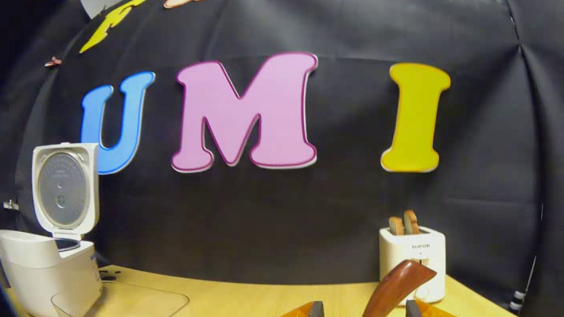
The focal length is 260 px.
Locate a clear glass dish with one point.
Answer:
(118, 303)

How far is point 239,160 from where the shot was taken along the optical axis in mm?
584

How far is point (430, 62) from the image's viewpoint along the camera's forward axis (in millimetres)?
518

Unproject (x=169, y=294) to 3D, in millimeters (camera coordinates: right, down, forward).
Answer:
(-317, 360, 522)

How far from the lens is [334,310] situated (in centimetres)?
42.1

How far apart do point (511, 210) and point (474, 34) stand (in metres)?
0.581

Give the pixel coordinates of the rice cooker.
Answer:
[48,274]

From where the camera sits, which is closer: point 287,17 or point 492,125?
point 492,125

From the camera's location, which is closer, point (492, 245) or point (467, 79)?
point (492, 245)

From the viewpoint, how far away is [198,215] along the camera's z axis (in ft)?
1.992

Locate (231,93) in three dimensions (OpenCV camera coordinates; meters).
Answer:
(-0.125, -0.174, 0.581)

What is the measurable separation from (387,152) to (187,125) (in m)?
0.480

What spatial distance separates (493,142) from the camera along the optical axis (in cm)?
47.1

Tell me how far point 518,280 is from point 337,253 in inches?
20.62

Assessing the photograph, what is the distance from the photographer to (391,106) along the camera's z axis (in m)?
0.535

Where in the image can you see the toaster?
[413, 255]

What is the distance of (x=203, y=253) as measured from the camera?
617 mm

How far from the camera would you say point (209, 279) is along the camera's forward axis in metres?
0.625

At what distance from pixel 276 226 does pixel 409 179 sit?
0.344 meters
